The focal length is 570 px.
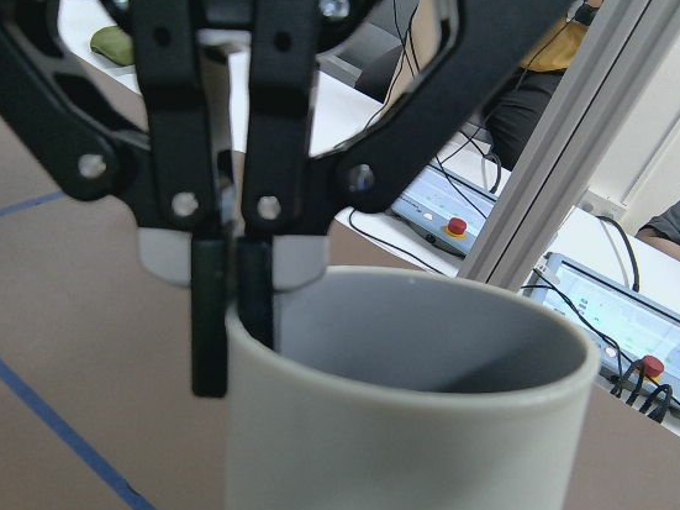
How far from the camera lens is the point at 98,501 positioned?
35.5 cm

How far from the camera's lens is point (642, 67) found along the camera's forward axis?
1.487 feet

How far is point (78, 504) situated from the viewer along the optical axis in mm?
350

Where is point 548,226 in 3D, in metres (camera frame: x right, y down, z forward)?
(0.196, -0.027, 0.539)

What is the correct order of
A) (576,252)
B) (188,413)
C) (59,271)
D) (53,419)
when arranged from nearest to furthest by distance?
(53,419) → (188,413) → (59,271) → (576,252)

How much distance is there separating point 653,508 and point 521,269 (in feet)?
0.774

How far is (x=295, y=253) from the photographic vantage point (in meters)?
0.121

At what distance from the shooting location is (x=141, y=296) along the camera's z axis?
506mm

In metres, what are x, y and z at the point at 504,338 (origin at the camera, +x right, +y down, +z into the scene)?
(0.044, 0.022, 0.152)

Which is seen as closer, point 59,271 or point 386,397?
point 386,397

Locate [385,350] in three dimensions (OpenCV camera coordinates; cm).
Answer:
(1.3, 2.7, 16.4)

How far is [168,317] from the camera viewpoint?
1.629 ft

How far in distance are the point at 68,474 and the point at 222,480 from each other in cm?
9.9

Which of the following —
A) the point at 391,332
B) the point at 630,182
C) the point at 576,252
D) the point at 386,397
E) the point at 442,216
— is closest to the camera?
the point at 386,397

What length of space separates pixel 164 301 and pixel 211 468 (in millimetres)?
172

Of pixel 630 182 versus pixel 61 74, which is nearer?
pixel 61 74

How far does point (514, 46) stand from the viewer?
0.103 meters

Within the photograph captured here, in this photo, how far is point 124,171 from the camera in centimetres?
11.7

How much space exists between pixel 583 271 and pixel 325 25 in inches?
36.46

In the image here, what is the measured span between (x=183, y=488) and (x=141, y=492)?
2.7cm

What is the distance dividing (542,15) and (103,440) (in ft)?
1.274

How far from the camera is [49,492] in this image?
1.149 ft

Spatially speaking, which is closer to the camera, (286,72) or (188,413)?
(286,72)
